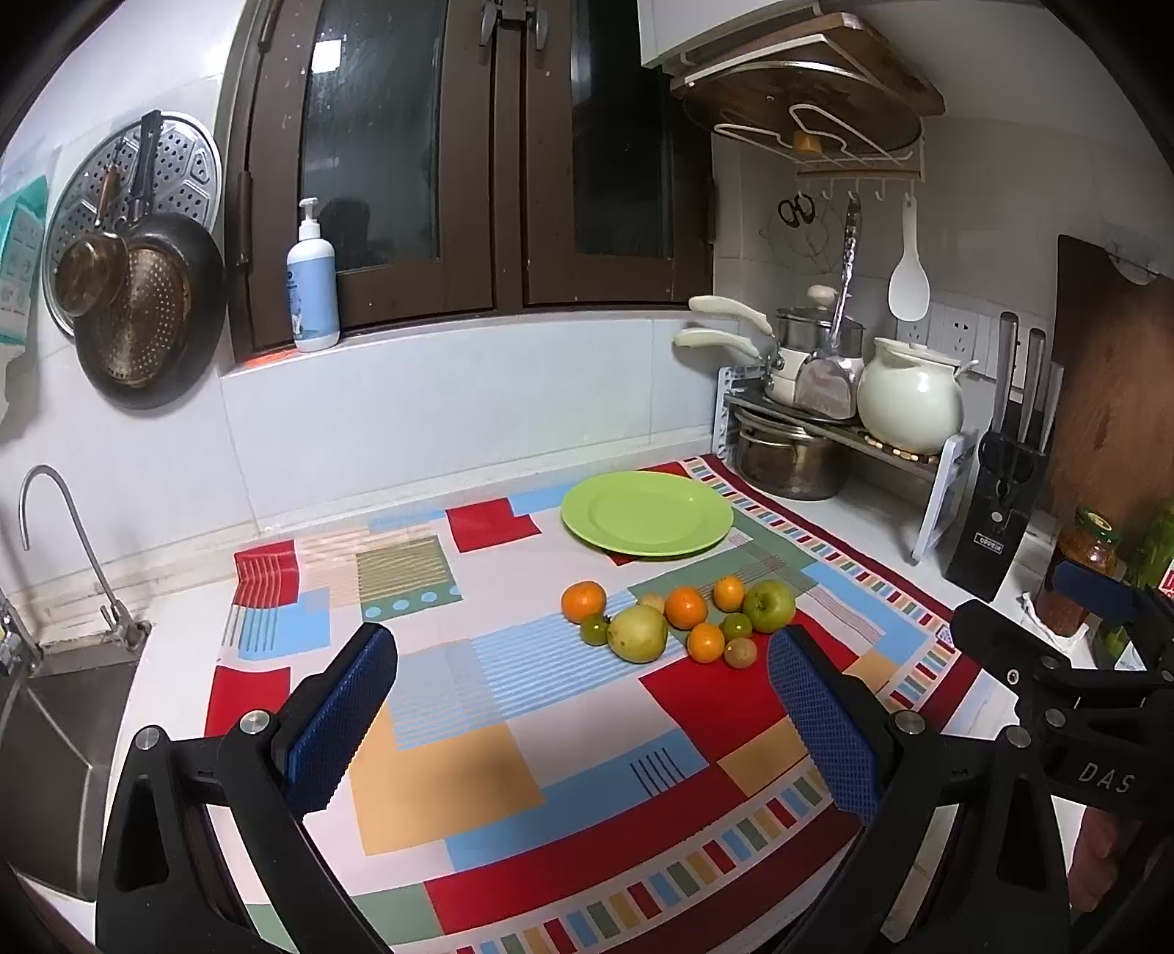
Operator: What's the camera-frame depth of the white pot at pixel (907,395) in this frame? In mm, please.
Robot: 420 mm
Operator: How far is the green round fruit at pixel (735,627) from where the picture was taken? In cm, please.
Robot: 36.6 cm
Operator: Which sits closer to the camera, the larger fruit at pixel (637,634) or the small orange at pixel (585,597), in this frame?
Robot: the larger fruit
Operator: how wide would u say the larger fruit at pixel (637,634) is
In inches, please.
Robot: 1.9 in
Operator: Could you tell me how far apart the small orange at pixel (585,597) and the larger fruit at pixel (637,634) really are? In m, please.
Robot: 0.070 m
